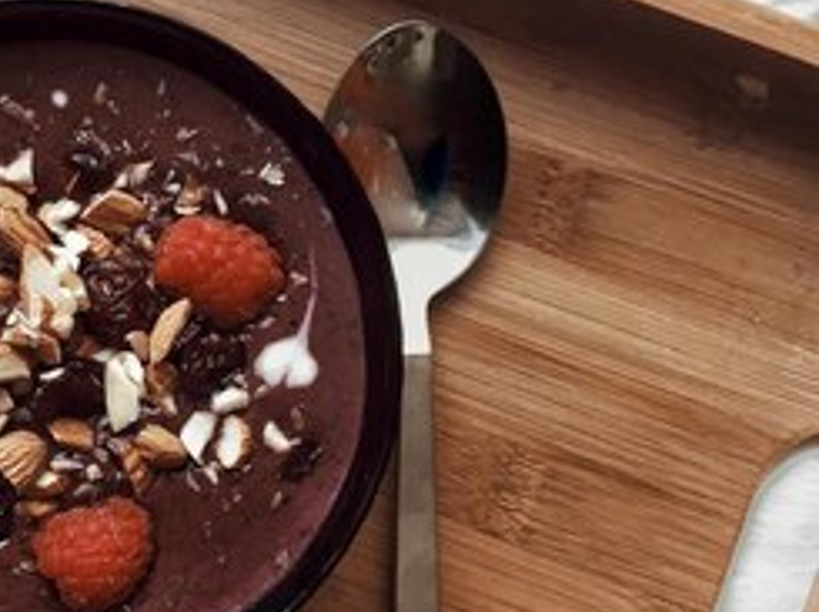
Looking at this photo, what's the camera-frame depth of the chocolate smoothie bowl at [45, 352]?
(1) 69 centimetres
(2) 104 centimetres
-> 1
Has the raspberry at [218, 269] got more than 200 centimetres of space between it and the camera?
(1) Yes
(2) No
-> 2
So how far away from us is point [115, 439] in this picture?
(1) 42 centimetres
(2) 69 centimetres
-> 2
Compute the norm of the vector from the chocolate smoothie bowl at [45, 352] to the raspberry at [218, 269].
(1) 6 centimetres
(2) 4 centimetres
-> 2
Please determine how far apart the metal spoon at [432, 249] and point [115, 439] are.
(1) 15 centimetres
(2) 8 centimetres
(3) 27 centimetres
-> 2
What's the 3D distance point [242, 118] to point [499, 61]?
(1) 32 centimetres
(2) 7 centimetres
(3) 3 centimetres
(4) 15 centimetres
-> 2
